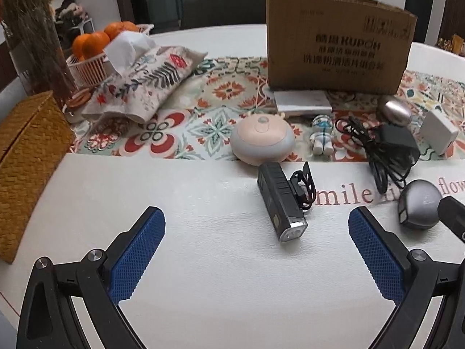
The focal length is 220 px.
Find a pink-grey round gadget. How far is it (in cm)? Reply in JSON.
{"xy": [263, 138], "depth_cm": 22.3}
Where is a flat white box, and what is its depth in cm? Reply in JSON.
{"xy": [301, 103], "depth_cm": 29.0}
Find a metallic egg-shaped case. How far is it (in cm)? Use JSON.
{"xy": [395, 111], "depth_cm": 26.6}
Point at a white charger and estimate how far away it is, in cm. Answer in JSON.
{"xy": [439, 131], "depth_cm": 22.7}
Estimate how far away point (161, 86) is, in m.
0.305
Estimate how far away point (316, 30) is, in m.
0.267
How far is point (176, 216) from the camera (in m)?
0.196
